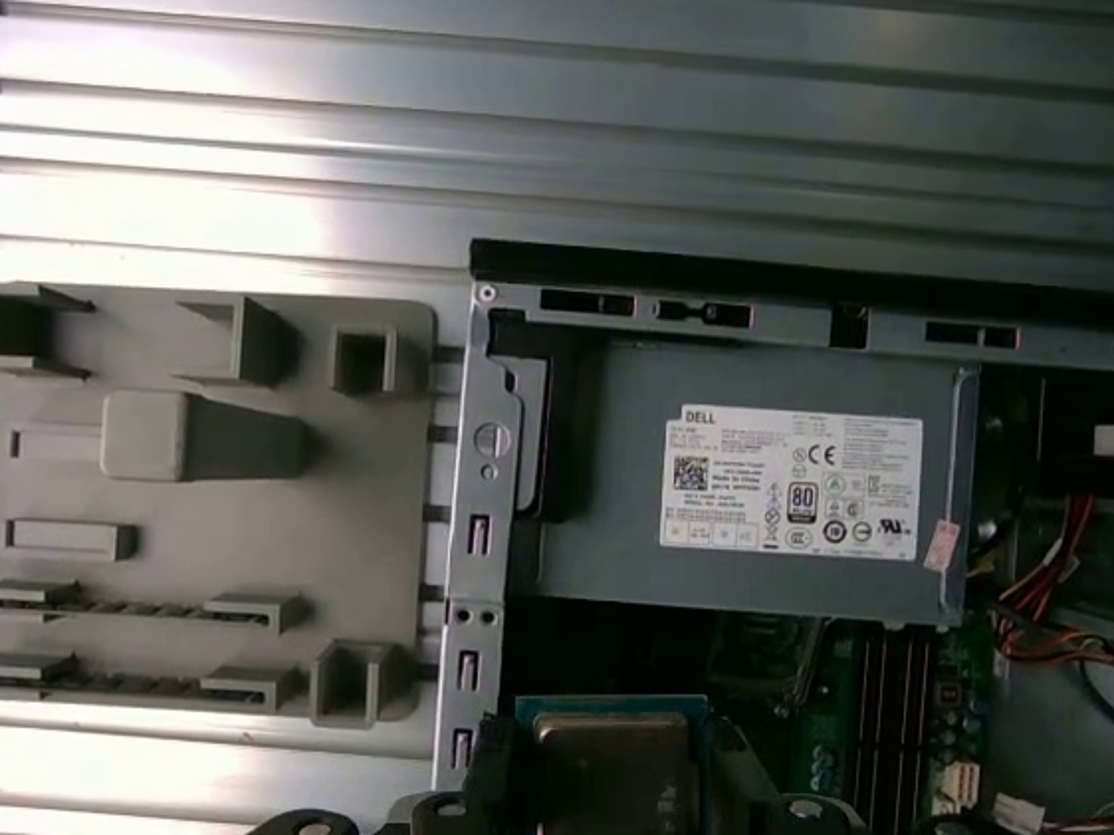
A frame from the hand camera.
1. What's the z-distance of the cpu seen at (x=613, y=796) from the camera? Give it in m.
It's 0.148 metres away.
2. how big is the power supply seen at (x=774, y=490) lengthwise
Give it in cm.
11.6 centimetres or so.
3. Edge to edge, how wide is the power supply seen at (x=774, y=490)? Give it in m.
Around 0.079 metres, I'd say.
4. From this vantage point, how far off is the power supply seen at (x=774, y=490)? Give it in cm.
Somewhere near 23.5 centimetres.
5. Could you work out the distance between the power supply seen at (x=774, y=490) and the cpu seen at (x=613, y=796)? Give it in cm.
I get 11.6 centimetres.
